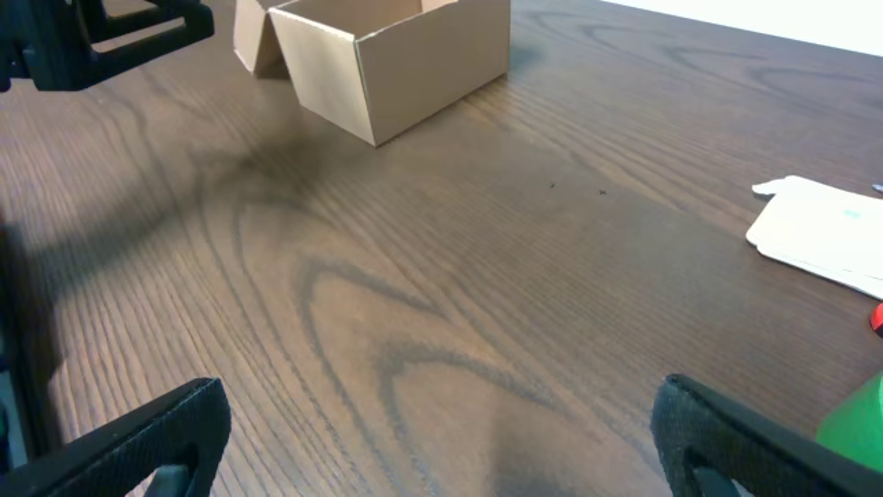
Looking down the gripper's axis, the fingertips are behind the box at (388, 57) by 32.8 cm.
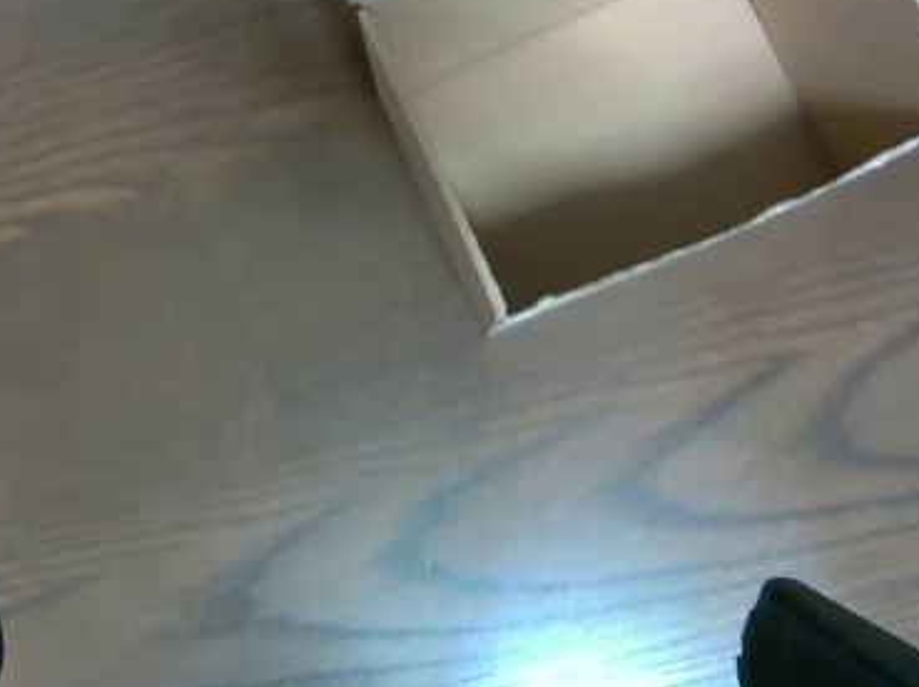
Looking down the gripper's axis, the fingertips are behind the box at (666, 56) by 35.0 cm.
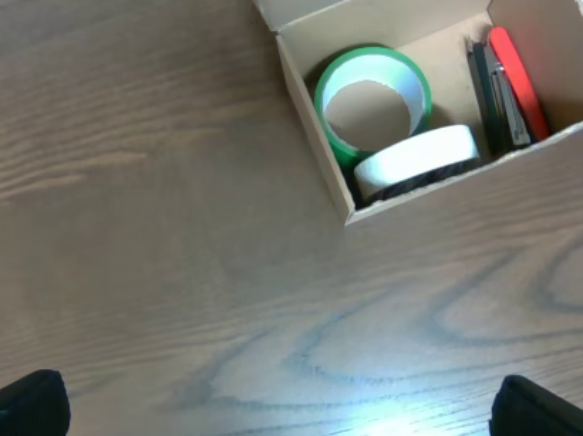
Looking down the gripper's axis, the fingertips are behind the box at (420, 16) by 33.8 cm.
